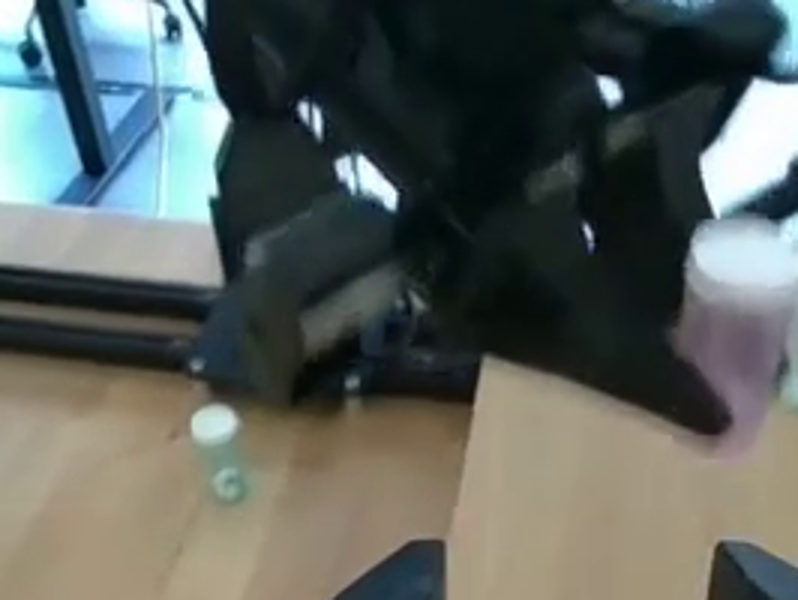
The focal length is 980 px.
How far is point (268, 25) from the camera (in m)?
0.27
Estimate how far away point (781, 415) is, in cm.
46.6
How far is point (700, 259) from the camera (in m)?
0.23
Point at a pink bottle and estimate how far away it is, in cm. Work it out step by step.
Pixel: (742, 271)
Edge pixels: (680, 325), (784, 342)
Size in pixels = √((784 - 680)² + (342 - 325)²) = 105 px
True size ≈ 2.5 cm
Distance from the camera = focal length × true size / size in pixels = 980 × 2.5 / 105 = 23.3 cm
